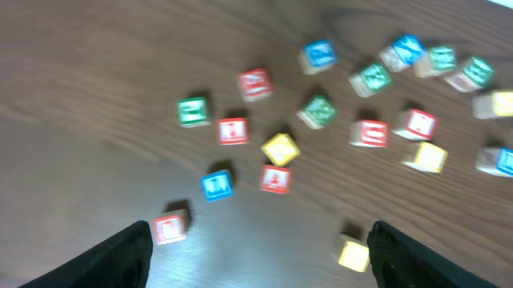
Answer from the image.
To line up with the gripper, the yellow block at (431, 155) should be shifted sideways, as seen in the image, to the left.
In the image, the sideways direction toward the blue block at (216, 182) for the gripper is left.
